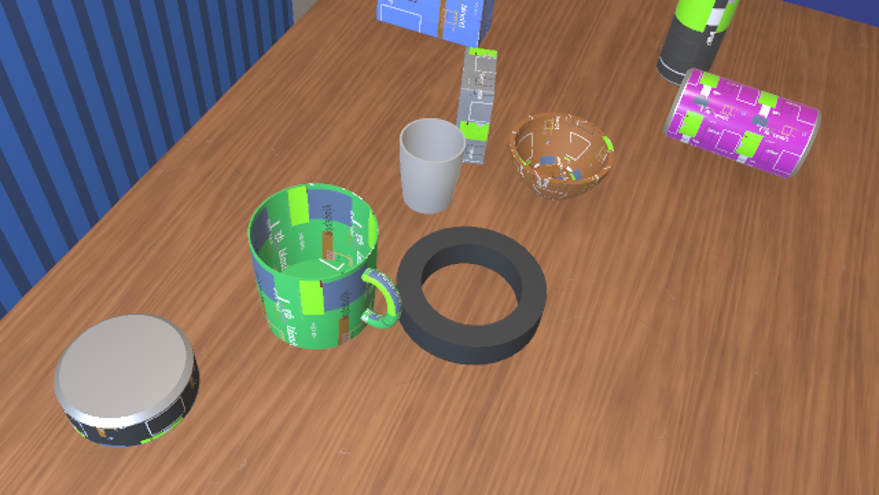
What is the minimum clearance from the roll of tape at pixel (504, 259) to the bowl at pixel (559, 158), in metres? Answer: Around 0.06 m
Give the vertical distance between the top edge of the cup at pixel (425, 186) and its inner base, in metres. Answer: Around 0.06 m
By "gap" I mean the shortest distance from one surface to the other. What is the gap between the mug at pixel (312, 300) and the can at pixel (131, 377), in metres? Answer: Around 0.06 m
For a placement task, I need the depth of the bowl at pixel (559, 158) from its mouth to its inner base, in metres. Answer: Around 0.04 m
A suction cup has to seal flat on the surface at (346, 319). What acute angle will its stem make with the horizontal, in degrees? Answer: Around 2 deg
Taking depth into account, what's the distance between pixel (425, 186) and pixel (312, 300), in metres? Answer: Around 0.16 m
